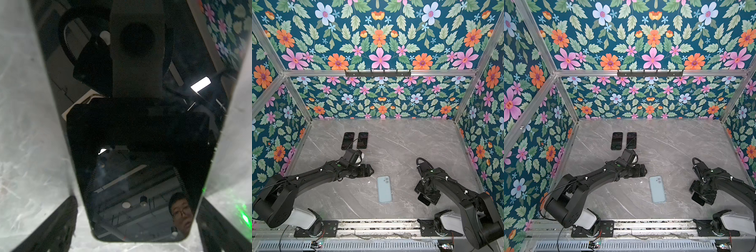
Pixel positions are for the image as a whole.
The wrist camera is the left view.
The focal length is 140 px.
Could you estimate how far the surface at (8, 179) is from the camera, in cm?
9cm
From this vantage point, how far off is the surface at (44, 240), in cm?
6cm
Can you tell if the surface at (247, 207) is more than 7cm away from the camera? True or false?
true
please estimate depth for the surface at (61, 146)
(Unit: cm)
8cm
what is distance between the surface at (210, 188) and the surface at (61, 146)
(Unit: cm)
9cm
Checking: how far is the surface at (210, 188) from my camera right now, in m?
0.09m
